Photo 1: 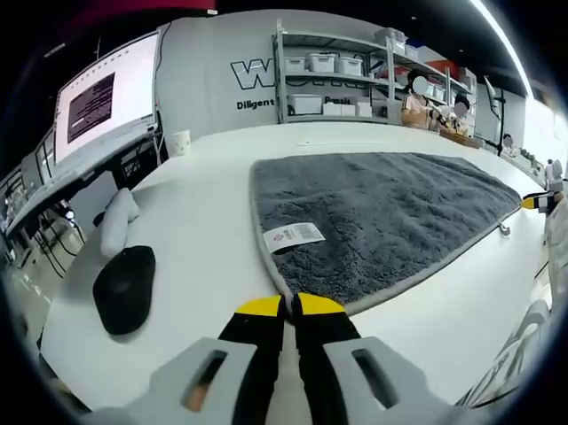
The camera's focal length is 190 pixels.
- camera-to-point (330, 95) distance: 2.423 m.
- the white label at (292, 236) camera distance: 0.166 m.
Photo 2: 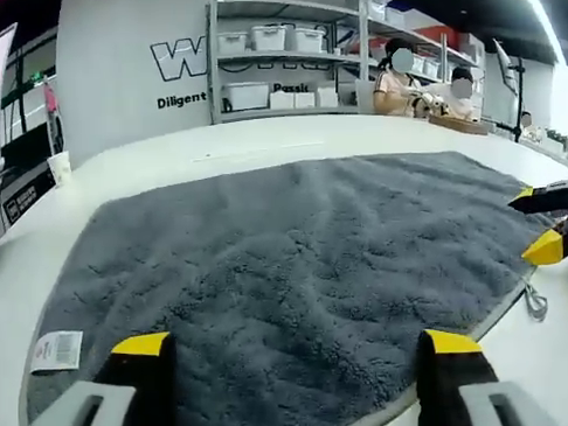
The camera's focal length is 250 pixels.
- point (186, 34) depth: 1.968 m.
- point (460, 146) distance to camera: 0.574 m.
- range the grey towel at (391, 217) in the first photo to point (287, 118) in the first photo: 2.162 m.
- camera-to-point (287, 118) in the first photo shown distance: 2.033 m.
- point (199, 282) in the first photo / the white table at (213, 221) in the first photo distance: 0.088 m.
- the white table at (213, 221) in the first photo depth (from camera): 0.207 m.
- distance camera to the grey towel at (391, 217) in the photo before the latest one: 0.180 m.
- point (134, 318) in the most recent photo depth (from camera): 0.120 m.
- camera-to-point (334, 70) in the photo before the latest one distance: 1.850 m.
